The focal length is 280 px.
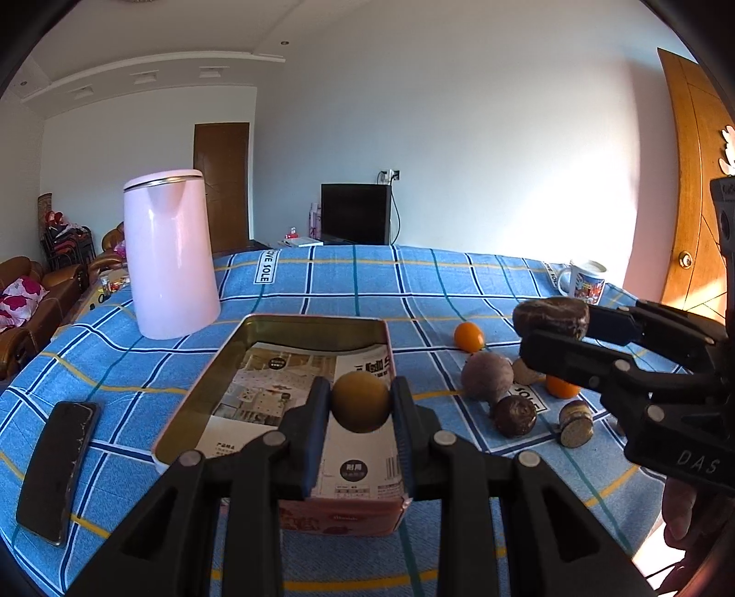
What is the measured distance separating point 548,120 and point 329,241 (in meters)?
1.804

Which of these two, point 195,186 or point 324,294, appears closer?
point 195,186

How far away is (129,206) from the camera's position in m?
0.239

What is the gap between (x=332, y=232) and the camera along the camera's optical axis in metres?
2.164

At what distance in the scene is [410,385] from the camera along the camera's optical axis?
263mm

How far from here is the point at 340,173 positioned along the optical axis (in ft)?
7.122

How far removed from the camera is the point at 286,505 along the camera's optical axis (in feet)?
0.369

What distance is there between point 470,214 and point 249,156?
381.9cm

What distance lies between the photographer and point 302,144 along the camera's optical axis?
99.76 inches

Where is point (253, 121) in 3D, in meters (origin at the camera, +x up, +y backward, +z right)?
(3.053, -3.434, -1.671)

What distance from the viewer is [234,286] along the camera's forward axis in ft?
1.466

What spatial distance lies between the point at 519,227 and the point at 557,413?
126.7 cm

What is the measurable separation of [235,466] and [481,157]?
5.275ft

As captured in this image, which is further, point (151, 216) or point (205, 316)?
point (205, 316)

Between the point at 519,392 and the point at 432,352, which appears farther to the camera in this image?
the point at 432,352

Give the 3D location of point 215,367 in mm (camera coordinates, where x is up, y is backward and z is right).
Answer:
(-45, -211, -121)

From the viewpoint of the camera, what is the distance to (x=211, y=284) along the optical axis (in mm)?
365
